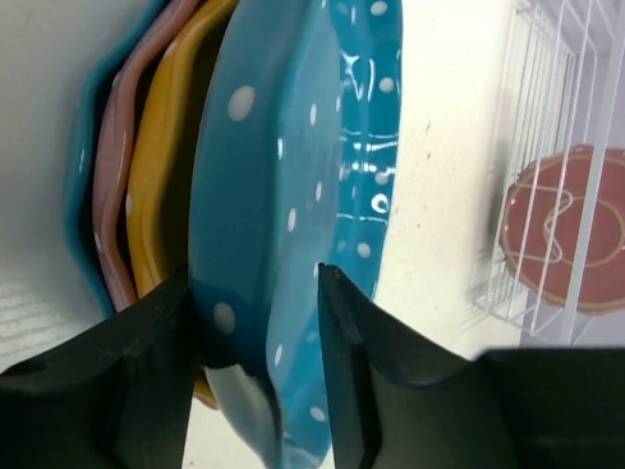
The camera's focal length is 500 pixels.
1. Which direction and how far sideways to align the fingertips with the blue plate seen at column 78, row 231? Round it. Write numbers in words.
Left seven centimetres.
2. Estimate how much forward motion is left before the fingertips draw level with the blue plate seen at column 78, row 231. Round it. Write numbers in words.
Three centimetres.
